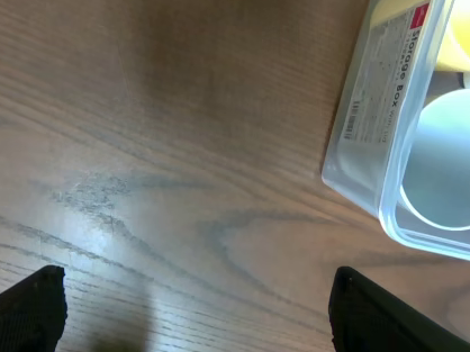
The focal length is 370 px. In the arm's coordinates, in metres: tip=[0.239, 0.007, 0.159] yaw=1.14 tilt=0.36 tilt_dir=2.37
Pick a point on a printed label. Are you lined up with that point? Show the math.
Printed label: pixel (381, 84)
Spot straight below the gripper: (161, 176)
Error right in the picture ~ 0.122 m
Error up in the picture ~ 0.064 m
Picture right, in the arm's axes = (cos(yaw), sin(yaw)) = (cos(1.14), sin(1.14)) = (0.418, 0.909)
Picture up, in the arm's axes = (-sin(yaw), cos(yaw)) = (-0.909, 0.418)
Move = error right * picture right + error up * picture up = 0.122 * (0.418, 0.909) + 0.064 * (-0.909, 0.418) = (-0.007, 0.138) m
New position = tip + move = (0.239, 0.007) + (-0.007, 0.138) = (0.232, 0.145) m
Length of the move = sqrt((-0.007)**2 + 0.138**2) = 0.138 m
Lined up (within 0.02 m)? 0.138 >= 0.02, so no
